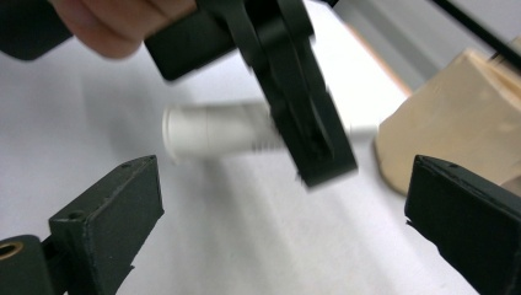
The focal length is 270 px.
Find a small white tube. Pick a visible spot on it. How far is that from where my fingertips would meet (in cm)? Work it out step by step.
Where the fingertips would meet: pixel (281, 162), depth ≈ 11.2 cm
Small white tube: pixel (209, 132), depth ≈ 12.4 cm
Forward = object depth - fingertip depth = 12.4 - 11.2 = 1.2 cm
Right of the fingertips ≈ -3.2 cm
Down from the fingertips ≈ -1.4 cm
Straight-line distance = √(forward² + right² + down²) = √(1.2² + (-3.2)² + (-1.4)²) = 3.7 cm
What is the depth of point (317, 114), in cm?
9.8
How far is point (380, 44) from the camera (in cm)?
148.6
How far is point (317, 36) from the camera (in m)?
0.405
